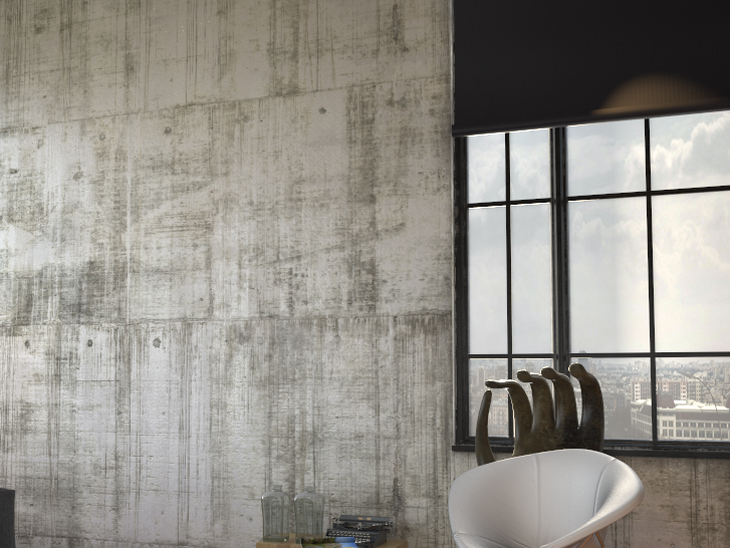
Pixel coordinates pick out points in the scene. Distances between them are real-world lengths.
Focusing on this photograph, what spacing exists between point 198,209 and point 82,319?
1.30 m

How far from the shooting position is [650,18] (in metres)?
5.89

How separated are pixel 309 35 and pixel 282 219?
1368 millimetres

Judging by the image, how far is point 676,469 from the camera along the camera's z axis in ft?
18.0

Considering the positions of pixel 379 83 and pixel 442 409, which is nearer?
pixel 442 409

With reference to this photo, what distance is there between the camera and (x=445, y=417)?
595 centimetres

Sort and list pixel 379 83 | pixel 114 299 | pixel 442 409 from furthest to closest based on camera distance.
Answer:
pixel 114 299
pixel 379 83
pixel 442 409

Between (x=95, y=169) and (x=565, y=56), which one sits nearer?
(x=565, y=56)

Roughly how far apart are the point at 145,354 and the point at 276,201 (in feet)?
5.09

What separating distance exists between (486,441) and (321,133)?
255 centimetres

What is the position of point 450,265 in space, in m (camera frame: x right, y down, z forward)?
(0.57, -0.06, 6.08)

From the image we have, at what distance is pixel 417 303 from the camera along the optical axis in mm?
6115

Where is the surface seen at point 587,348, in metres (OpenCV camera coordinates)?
(1.44, 0.49, 5.85)

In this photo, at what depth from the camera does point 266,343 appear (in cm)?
641

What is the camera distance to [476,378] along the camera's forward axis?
6.03 meters

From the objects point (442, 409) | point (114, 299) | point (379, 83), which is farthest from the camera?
point (114, 299)

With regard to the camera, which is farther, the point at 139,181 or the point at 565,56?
the point at 139,181

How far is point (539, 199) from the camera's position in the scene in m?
6.06

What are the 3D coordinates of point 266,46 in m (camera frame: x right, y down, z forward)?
(-0.74, -1.70, 6.72)

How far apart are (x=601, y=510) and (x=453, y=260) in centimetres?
246

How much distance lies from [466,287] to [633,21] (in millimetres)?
2002

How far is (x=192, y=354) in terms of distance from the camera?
6577mm

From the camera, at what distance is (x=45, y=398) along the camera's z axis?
6.91 meters
